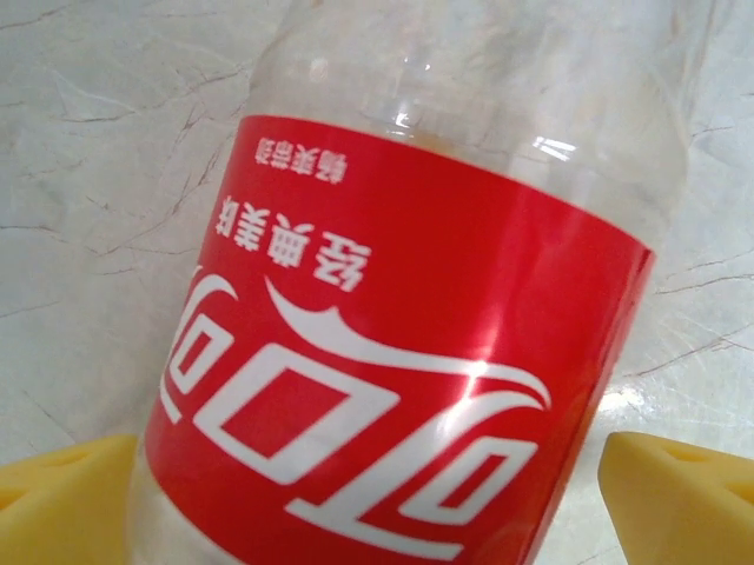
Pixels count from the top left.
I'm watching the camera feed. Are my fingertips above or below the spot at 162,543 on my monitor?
Above
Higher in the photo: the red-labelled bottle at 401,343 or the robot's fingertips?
The red-labelled bottle at 401,343
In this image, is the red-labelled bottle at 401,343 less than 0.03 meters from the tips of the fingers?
No
